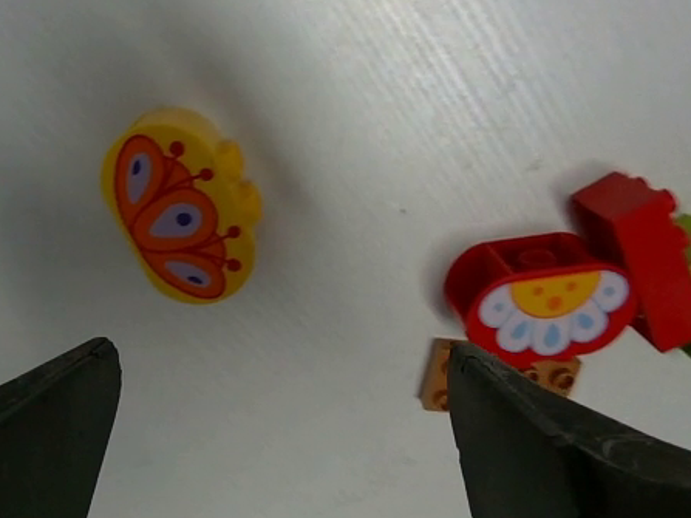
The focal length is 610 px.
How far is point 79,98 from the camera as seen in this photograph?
20.5cm

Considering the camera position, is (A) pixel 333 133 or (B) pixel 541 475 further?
(A) pixel 333 133

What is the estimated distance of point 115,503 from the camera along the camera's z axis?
27.5cm

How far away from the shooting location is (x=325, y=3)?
0.672 feet

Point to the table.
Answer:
[469, 34]

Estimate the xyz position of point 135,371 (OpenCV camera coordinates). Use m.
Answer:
(-0.089, 0.048, 0.249)

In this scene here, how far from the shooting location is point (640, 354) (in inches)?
10.94

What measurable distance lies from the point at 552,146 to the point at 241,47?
119 mm

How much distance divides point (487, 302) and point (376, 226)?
0.051 meters

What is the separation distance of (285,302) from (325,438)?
0.238ft

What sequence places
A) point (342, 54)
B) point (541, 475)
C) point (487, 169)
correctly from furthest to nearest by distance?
1. point (487, 169)
2. point (342, 54)
3. point (541, 475)

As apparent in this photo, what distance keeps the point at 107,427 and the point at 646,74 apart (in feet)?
0.707

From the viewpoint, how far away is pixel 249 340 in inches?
9.85

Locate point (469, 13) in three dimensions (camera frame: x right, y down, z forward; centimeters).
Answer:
(4.2, -8.3, 21.2)

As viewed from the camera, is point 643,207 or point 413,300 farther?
point 413,300

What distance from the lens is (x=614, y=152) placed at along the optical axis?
23.8 centimetres

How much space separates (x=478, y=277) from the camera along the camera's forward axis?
231mm

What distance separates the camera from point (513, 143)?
9.12 inches

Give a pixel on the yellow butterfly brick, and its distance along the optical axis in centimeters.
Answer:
[181,204], 19.3 centimeters
